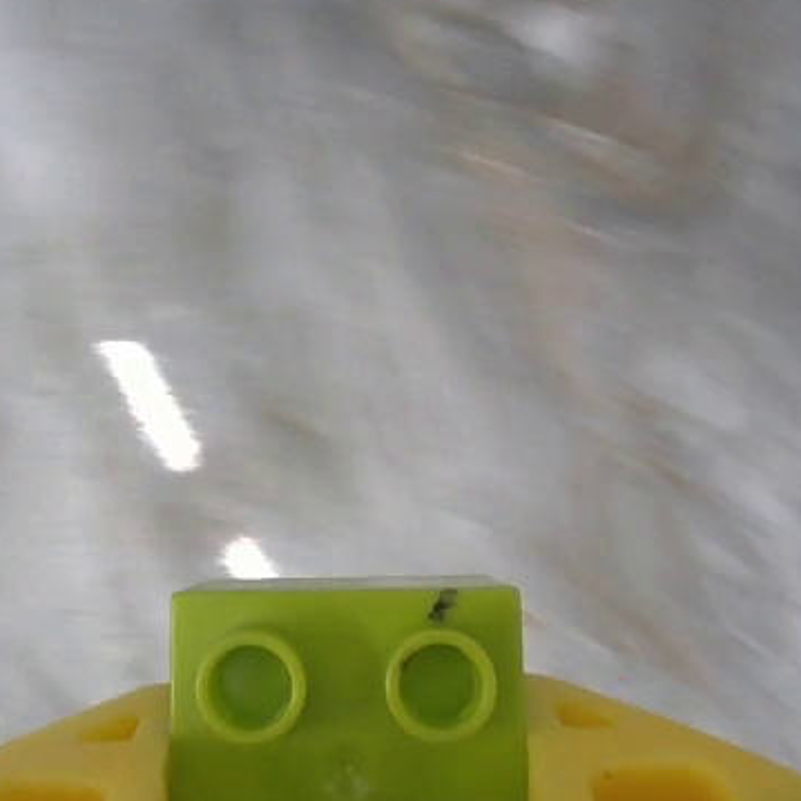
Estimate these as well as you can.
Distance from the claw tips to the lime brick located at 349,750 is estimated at 18 millimeters.
